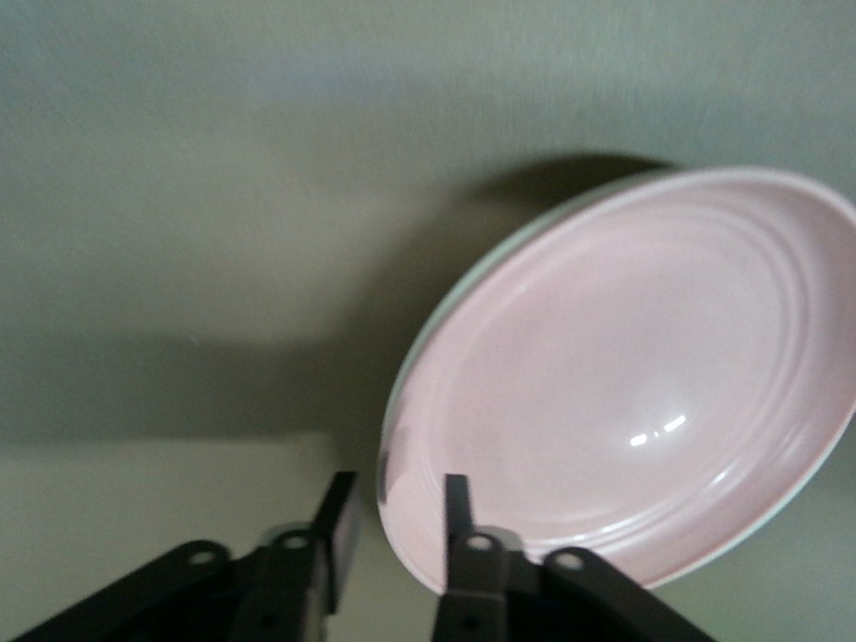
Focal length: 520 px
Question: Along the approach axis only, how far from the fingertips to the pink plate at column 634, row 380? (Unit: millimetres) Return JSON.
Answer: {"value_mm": 29}

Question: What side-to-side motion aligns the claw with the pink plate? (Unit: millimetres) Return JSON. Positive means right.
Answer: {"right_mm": 85}

